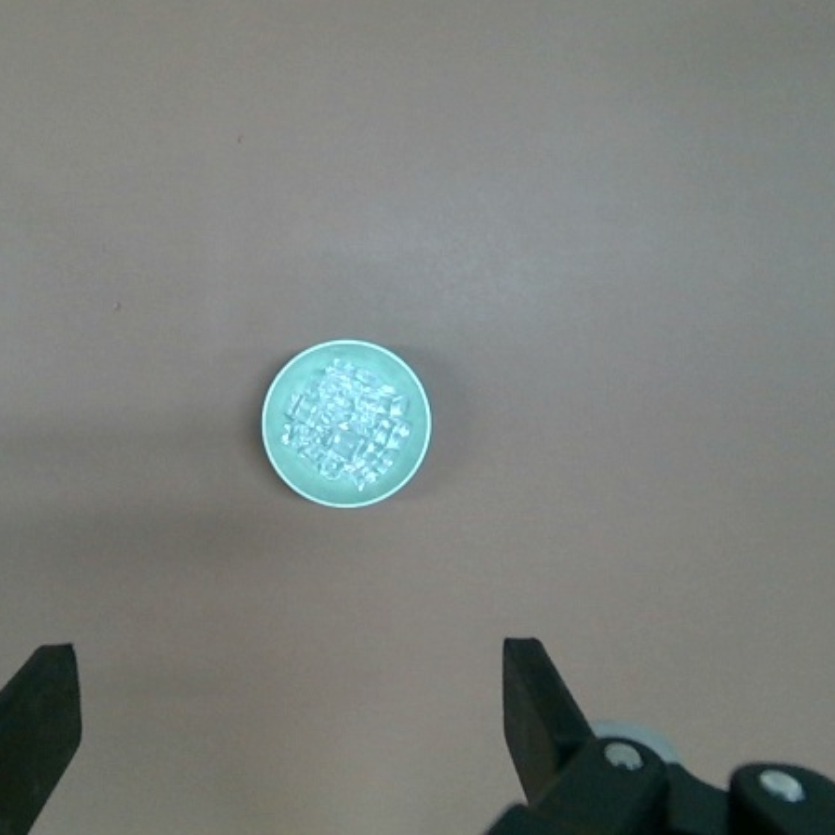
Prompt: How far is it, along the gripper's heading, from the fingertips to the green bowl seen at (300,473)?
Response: Something like 43.6 cm.

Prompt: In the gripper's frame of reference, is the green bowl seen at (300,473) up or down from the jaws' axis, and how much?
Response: Shift 5.9 cm down.

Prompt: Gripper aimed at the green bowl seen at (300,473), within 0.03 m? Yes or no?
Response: No.

